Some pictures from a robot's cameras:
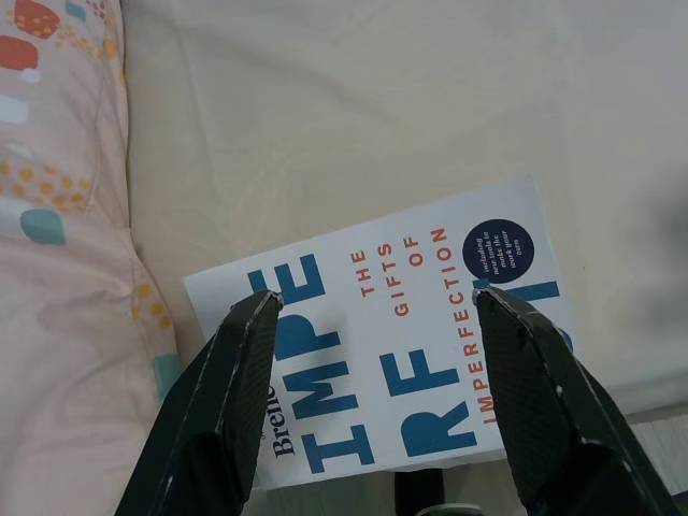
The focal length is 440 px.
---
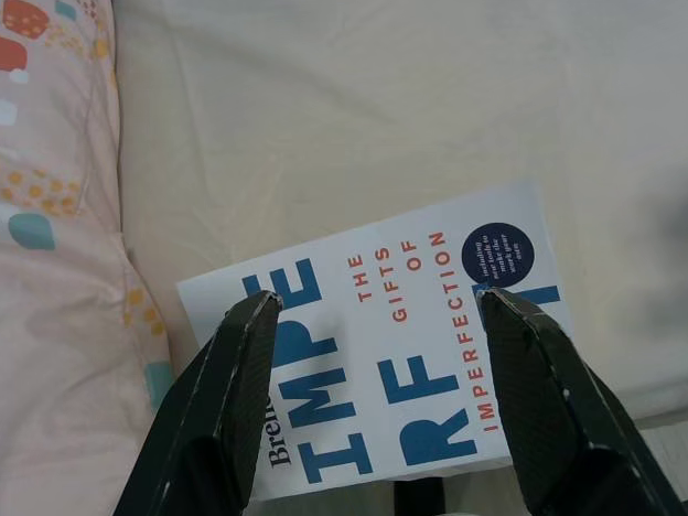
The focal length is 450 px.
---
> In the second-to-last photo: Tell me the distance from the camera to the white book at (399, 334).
24.9 cm.
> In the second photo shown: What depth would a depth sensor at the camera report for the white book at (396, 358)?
25.1 cm.
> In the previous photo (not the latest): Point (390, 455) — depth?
25.6 cm.
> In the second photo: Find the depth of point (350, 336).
25.5 cm.
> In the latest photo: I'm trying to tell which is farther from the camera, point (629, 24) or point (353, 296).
Point (629, 24).
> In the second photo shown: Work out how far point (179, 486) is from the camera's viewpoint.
6.4 cm.
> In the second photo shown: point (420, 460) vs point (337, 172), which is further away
Point (337, 172).
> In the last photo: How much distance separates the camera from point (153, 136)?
35.5 cm.
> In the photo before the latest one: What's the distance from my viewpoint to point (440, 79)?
31.4 cm.
